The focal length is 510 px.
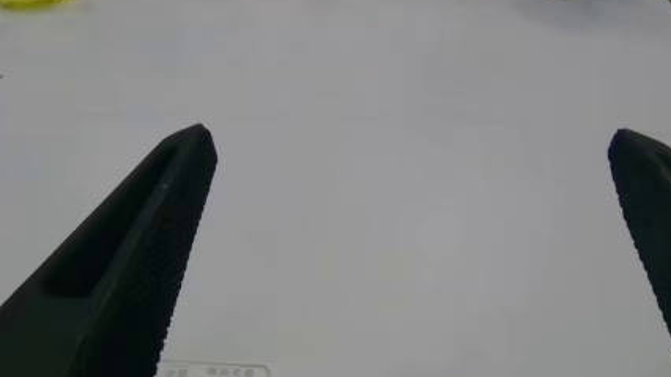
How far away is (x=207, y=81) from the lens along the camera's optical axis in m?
0.38

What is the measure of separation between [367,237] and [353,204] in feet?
0.08

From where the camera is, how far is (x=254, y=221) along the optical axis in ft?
0.94

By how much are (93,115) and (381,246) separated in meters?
0.21

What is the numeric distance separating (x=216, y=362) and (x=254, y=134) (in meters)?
0.15

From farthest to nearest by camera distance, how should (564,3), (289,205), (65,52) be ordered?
(564,3)
(65,52)
(289,205)

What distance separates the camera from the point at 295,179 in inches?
12.21

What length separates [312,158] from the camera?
32.2 centimetres

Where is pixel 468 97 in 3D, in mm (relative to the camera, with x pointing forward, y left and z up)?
(366, -98, 67)

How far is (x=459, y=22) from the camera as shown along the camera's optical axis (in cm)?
44.1

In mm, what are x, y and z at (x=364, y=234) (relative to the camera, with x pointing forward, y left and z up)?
(281, -17, -25)

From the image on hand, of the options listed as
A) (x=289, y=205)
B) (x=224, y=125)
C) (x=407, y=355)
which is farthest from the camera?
(x=224, y=125)

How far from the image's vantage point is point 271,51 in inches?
15.95

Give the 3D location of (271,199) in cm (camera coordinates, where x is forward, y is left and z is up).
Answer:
(29.8, 3.6, -0.6)

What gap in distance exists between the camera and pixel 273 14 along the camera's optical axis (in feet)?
1.46

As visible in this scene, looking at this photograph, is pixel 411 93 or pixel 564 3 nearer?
pixel 411 93

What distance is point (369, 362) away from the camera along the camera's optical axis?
0.762 feet

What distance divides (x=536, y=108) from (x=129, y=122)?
28.1 centimetres

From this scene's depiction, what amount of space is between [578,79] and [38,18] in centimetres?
44.3

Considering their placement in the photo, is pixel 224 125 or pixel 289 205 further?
pixel 224 125

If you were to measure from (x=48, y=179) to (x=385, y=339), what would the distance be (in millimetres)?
217

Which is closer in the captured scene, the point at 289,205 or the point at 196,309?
the point at 196,309

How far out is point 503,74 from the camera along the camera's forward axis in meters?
0.39
